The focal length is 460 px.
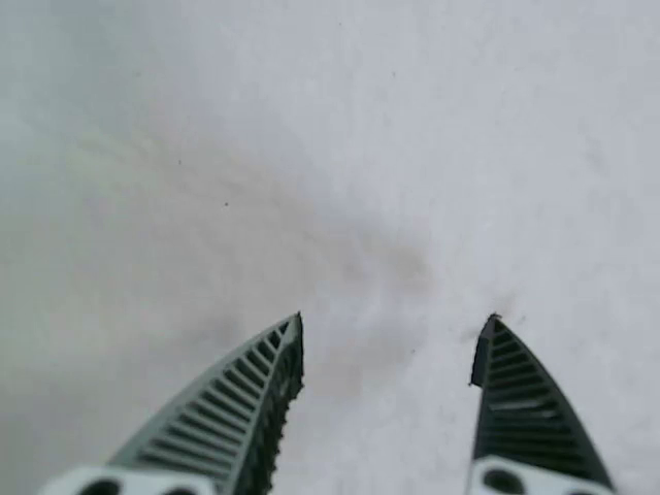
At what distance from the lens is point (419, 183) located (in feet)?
0.45

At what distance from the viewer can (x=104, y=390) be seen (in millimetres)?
137

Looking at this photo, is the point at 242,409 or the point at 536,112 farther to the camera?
the point at 536,112

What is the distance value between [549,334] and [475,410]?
31mm

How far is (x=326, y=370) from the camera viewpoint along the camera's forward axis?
0.447 feet

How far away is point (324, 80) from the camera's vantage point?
0.446ft

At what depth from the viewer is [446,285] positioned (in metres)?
0.14

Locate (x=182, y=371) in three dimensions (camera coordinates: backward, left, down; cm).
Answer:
(-13.6, 4.3, 3.6)

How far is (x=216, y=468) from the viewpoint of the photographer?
0.259 ft

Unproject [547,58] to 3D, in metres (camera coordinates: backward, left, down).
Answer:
(-0.137, -0.064, -0.056)

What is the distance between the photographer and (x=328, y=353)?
13.6cm

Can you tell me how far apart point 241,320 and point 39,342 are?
6.0 cm

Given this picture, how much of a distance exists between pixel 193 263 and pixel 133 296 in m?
0.02

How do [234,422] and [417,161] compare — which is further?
[417,161]

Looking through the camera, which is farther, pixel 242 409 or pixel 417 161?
pixel 417 161

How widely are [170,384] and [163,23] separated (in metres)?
0.10

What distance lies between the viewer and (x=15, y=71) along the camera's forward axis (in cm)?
13.5

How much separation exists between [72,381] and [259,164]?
84 millimetres

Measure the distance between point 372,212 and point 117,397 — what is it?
9.2 cm

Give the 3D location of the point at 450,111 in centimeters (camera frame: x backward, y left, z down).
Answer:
(-13.6, -3.5, -4.0)

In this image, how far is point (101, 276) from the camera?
5.38 inches
